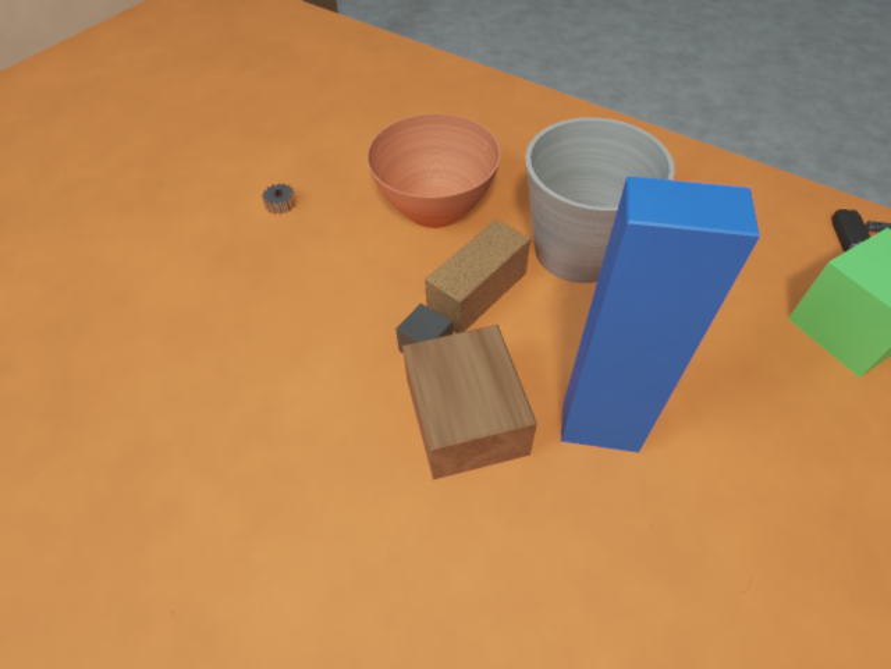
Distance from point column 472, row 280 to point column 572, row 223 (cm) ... 6.9 cm
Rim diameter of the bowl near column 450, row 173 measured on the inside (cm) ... 9.2 cm
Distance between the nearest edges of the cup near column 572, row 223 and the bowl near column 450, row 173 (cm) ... 2.6 cm
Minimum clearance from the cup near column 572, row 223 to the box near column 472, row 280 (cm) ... 0.8 cm
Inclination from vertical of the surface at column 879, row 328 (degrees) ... 0 degrees
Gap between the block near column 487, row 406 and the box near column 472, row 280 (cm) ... 2.5 cm
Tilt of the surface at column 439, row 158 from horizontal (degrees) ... 60 degrees
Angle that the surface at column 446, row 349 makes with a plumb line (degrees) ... 90 degrees
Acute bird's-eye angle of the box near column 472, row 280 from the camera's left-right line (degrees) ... 49 degrees
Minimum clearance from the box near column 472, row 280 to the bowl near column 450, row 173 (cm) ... 2.2 cm
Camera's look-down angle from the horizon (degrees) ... 54 degrees
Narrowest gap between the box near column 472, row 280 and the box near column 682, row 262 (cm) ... 7.9 cm
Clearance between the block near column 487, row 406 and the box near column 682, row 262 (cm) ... 2.0 cm
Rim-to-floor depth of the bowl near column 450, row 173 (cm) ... 4.8 cm
